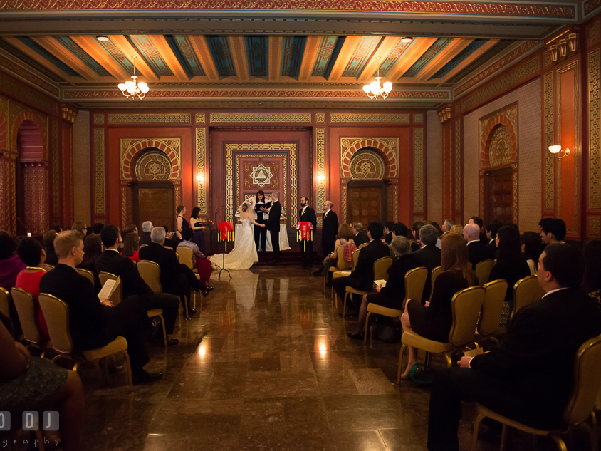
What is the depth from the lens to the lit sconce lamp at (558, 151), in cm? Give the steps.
Opposite edges: (548, 147), (568, 155)
Real span parallel to the image plane ≈ 34.1 cm
Span in the image = √((568 − 548)² + (155 − 147)²) = 22 px
Focal length ≈ 430 px
Depth = focal length × real span / span in the image = 430 × 34.1 / 22 = 666.5 cm
